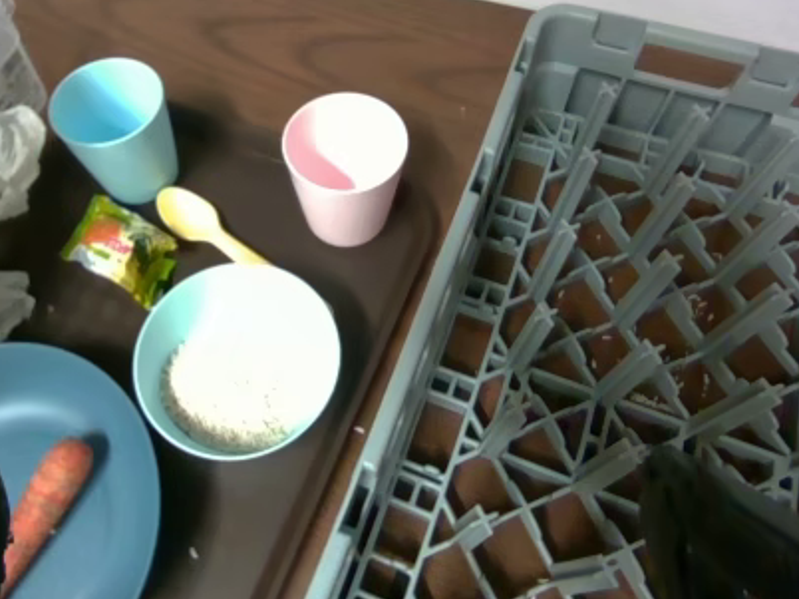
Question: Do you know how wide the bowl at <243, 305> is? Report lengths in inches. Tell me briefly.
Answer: To fit around the bowl at <243, 305>, the fingers should spread 4.8 inches.

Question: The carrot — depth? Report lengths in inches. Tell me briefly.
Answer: Seen from the camera, the carrot lies at a depth of 14.5 inches.

